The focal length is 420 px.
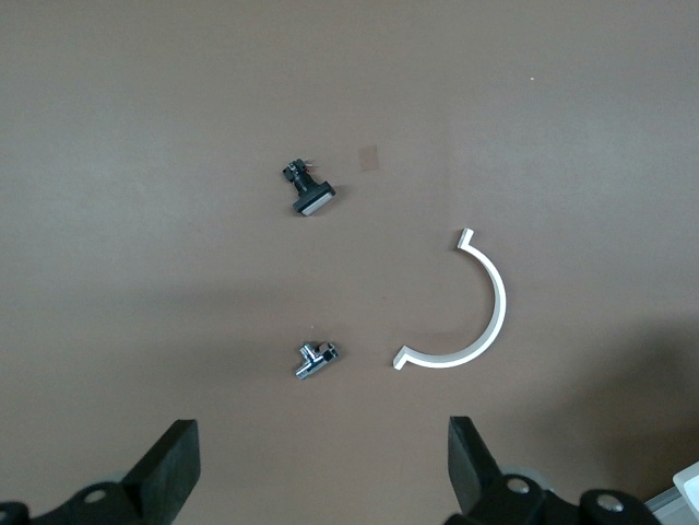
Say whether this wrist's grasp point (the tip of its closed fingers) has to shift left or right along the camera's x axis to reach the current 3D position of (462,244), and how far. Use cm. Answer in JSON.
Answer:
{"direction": "right", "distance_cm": 14.2}

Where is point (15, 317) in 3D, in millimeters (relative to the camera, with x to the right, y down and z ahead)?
(-462, 69, 575)

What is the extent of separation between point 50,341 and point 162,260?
0.20 m

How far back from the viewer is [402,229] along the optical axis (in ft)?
1.74

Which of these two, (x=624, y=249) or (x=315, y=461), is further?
(x=315, y=461)

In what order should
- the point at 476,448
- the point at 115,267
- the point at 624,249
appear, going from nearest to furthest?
the point at 476,448 < the point at 624,249 < the point at 115,267

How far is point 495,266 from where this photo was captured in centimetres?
52.7

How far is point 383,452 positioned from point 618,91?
21.03 inches

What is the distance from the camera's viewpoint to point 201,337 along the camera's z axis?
0.56m

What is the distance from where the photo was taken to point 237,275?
549mm

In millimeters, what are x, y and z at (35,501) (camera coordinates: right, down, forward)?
(-452, 333, 600)

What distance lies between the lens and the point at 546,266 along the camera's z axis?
0.52 metres

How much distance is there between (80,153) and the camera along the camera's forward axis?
21.44 inches

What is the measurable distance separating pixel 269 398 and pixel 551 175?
0.46 metres

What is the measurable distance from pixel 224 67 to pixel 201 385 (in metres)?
0.41

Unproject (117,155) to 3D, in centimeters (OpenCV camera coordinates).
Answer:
(-30.4, -14.4, 54.2)

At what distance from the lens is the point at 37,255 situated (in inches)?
22.16

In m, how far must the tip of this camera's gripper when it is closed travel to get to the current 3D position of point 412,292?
0.38

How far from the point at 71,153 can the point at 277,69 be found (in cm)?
29.1

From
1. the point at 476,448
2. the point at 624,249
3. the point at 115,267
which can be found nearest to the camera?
the point at 476,448

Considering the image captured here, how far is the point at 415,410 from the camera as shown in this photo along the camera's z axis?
1.815ft

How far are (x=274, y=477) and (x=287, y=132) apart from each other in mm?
457

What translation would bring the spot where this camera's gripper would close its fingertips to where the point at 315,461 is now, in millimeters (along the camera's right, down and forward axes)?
(-41, 199, 405)

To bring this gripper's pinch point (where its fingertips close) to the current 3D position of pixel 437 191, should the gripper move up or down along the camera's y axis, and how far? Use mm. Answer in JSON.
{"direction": "up", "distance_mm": 155}

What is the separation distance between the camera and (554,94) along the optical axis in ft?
1.65
